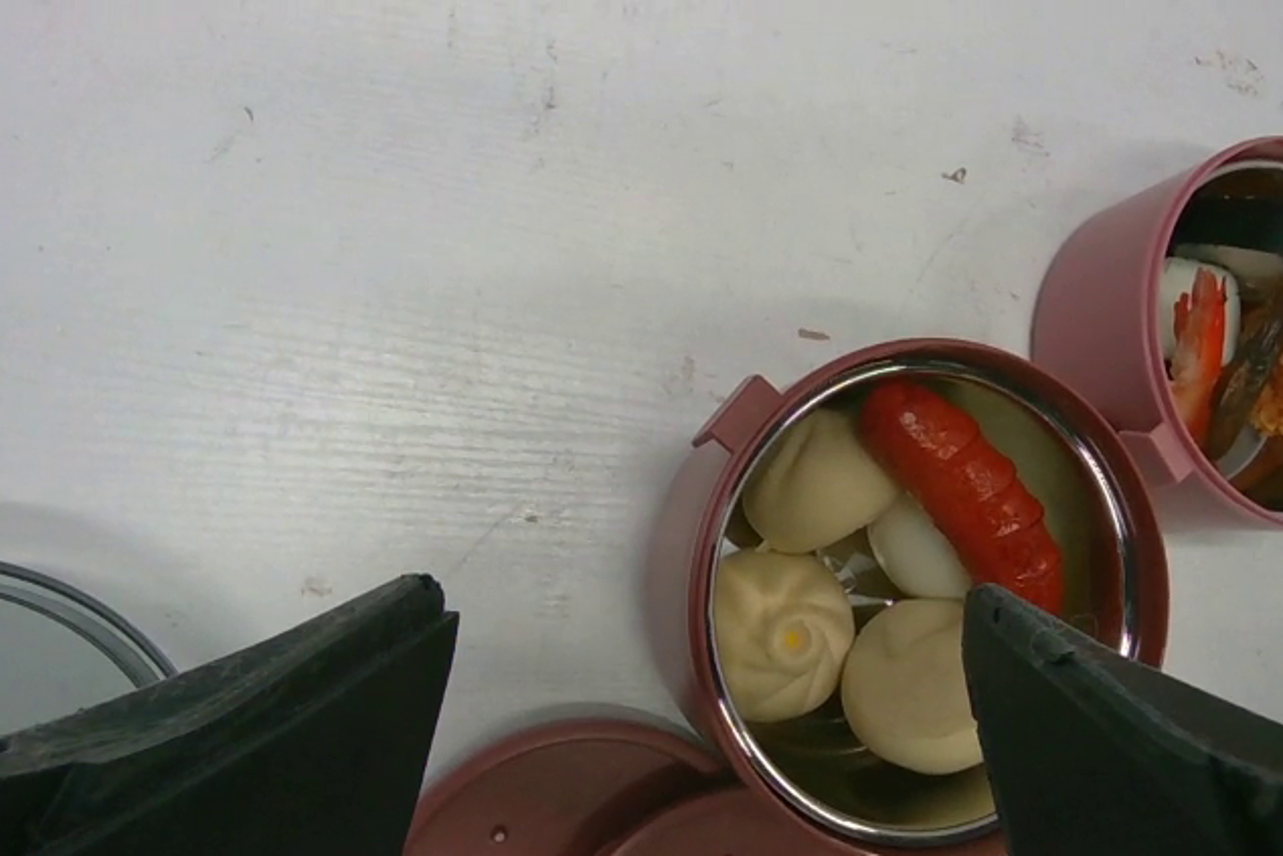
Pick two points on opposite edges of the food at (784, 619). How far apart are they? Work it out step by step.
Physical span ≈ 5.3 cm
Edge pixels: (784, 555), (784, 719)
Apparent span = 719 - 555 = 164 px
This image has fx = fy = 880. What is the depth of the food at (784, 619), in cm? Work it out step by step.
Distance from the camera = focal length × physical span / apparent span = 880 × 5.3 / 164 = 28.4 cm
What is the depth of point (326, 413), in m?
0.283
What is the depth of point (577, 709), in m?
0.302
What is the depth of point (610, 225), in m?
0.310
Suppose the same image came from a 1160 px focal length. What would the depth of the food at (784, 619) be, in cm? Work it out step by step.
Distance from the camera = focal length × physical span / apparent span = 1160 × 5.3 / 164 = 37.5 cm
